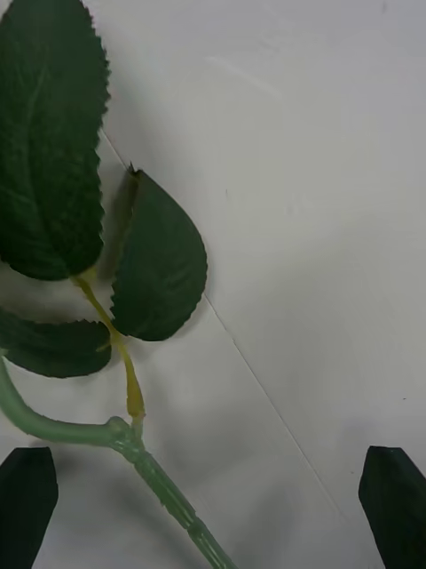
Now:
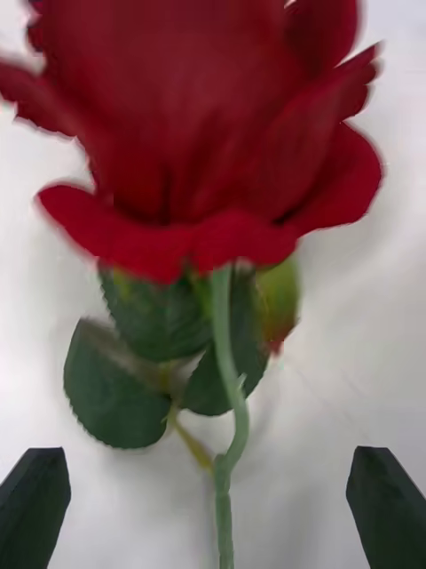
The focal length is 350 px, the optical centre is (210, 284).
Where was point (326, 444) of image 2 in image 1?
[238, 403]
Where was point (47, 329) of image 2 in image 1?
out of view
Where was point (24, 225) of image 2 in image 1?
out of view
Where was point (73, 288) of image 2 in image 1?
out of view
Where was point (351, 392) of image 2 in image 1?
[272, 350]
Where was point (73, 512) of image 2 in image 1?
out of view
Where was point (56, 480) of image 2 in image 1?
on the gripper
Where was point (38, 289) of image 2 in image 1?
out of view
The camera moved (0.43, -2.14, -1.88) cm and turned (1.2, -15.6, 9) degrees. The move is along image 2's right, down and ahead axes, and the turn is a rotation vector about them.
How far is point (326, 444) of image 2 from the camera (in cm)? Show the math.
In image 1: (238, 403)
Lens distortion: small
Without the rotation = (238, 403) rotated by (-1.2, 15.6, -9) degrees = (360, 406)
Shift in y = 406 - 444 = -38 px
Pixels from centre = 406 - 284 = 122 px
Depth = (focal length * move down - pixels from centre * move ahead) / shift = (350 * (-2.14) - 122 * (-1.88)) / (-38) = (-749 - (-229.36)) / (-38) = -519.64 / (-38) = 13.7 cm
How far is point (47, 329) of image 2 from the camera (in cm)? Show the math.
In image 1: out of view, so can't triangulate
Estimated depth ~ 13.1 cm
